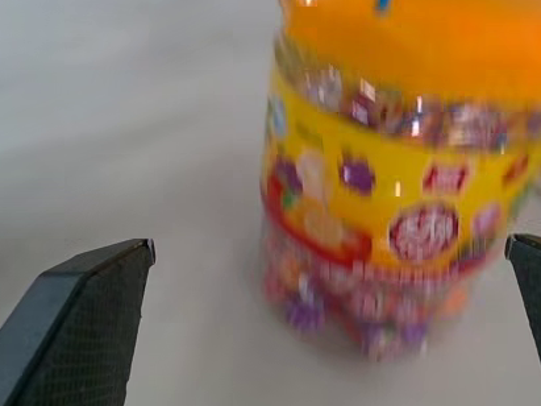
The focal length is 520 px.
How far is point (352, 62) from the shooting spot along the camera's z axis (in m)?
0.18

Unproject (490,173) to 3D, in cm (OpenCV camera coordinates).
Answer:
(8.4, -1.1, 19.3)

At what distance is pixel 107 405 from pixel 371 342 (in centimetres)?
20.1

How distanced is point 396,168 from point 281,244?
85 mm

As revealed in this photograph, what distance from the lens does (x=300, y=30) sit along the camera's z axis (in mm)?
196

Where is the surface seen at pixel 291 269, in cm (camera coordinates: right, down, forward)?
(1.1, 3.3, 26.0)

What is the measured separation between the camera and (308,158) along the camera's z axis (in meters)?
0.21

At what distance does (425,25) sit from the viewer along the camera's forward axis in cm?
16.6

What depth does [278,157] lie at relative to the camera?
234 mm

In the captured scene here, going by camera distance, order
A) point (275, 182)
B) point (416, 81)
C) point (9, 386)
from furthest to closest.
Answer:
point (275, 182)
point (416, 81)
point (9, 386)

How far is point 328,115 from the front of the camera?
197mm

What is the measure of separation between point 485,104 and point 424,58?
2.9cm

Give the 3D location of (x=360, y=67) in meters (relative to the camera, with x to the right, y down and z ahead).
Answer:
(0.032, -0.047, 0.181)

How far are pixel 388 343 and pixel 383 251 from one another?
6.5 cm

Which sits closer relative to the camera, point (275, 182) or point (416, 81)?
point (416, 81)

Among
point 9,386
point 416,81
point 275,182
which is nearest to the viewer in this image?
point 9,386

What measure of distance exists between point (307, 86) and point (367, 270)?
0.09 meters

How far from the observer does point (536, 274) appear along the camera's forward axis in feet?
0.30

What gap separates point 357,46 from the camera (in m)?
0.18

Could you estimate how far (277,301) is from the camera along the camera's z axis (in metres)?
0.28

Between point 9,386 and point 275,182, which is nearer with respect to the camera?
point 9,386

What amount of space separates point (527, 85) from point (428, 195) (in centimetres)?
5.3
